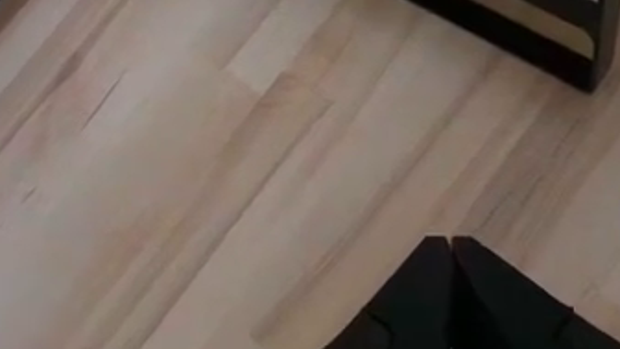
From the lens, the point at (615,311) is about 17.2 cm away.
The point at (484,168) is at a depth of 20.1 cm.
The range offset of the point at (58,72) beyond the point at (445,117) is 7.7 cm.
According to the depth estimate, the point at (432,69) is 22.0 cm from the camera.
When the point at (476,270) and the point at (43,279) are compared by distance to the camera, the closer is the point at (476,270).
